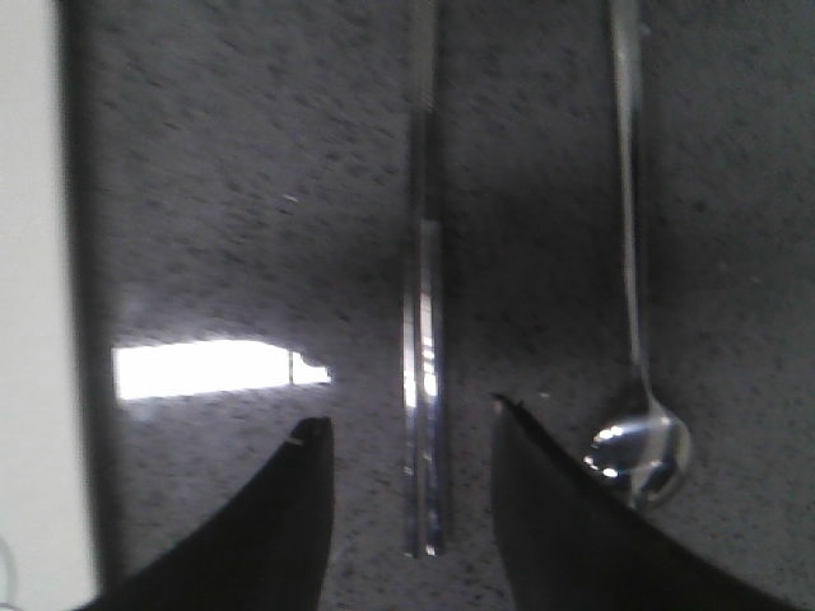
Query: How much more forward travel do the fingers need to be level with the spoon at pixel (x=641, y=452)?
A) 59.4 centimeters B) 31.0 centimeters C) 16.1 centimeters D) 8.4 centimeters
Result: D
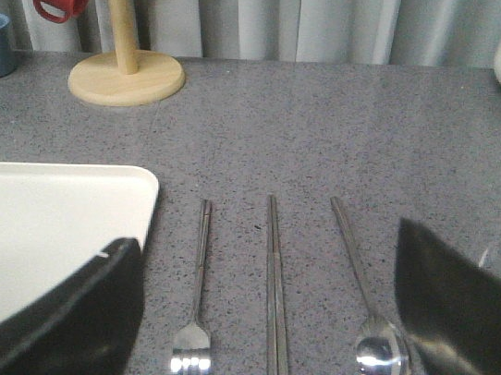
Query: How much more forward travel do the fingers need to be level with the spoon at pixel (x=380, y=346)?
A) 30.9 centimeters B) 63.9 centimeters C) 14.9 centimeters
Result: C
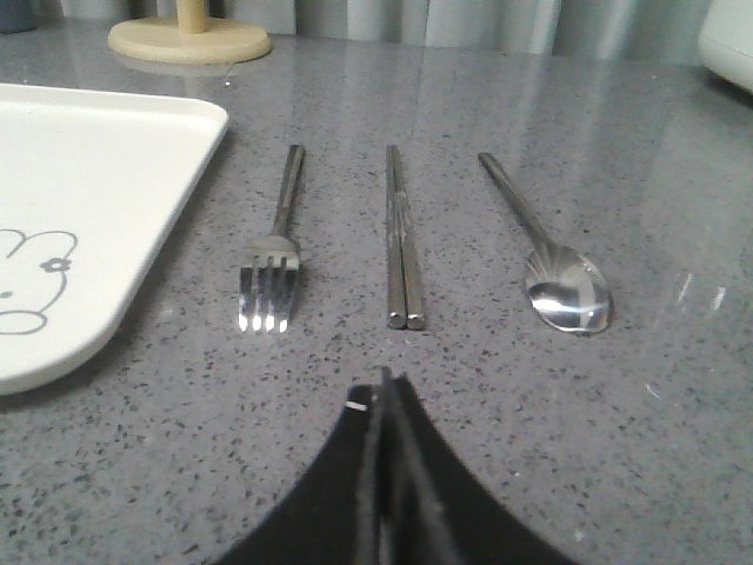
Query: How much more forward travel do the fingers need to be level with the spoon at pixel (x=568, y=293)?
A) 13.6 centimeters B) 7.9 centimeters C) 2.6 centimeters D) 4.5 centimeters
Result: A
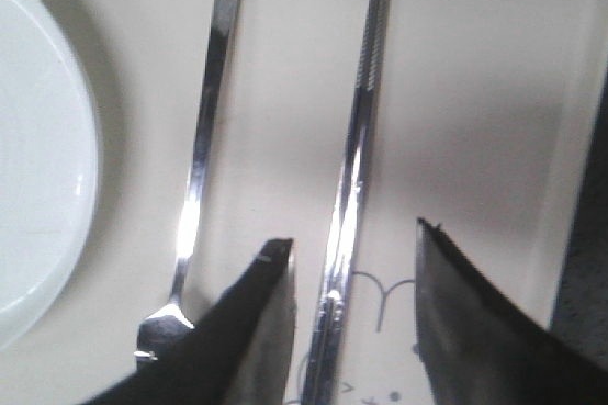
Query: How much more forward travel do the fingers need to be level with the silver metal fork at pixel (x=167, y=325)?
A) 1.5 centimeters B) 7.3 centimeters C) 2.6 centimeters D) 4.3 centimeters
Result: B
